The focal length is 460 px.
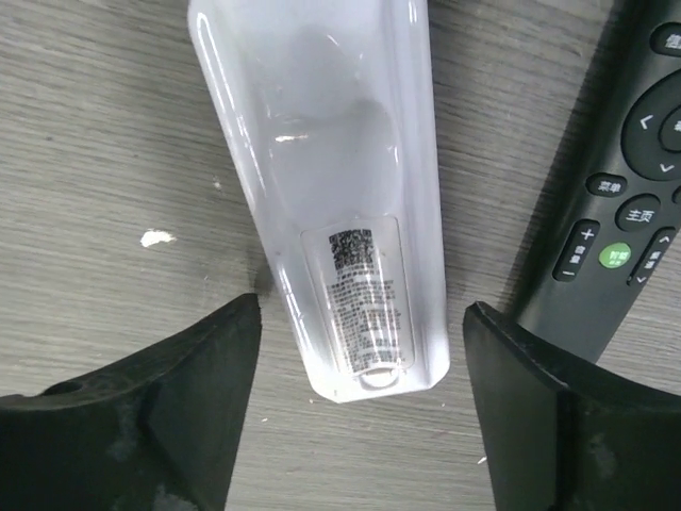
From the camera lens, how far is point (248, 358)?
138 mm

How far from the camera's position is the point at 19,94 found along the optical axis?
116 millimetres

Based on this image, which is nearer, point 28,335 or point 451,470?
point 28,335

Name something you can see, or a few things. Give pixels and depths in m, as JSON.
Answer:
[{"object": "remote control", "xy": [663, 137], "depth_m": 0.110}]

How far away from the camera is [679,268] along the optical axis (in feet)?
0.505

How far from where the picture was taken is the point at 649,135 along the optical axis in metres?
0.110

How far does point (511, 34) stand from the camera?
0.109 metres

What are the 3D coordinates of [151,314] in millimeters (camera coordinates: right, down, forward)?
(-64, 20, 160)

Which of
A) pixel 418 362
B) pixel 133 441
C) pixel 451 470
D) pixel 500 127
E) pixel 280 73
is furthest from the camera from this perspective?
pixel 451 470

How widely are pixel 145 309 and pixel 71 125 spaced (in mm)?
63

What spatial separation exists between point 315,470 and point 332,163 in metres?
0.171

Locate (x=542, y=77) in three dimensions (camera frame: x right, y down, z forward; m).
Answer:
(0.052, -0.046, 0.115)

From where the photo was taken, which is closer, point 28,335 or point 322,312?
point 322,312

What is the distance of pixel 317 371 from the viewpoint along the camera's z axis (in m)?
0.150

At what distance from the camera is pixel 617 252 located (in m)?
0.131

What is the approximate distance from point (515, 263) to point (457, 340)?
3.9 cm

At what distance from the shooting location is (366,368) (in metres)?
0.145

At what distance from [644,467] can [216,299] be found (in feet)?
0.427
